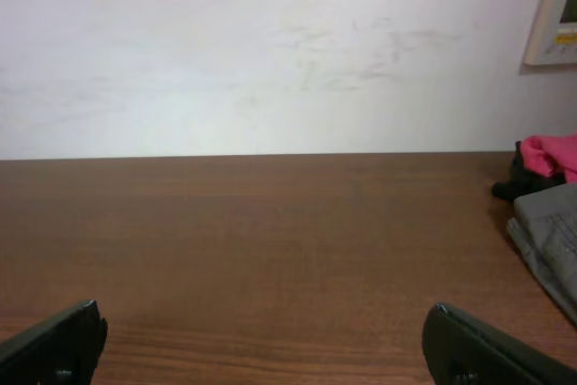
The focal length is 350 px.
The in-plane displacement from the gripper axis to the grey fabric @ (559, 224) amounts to 294 mm right and 101 mm down.
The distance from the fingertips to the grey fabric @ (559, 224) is 386 mm.
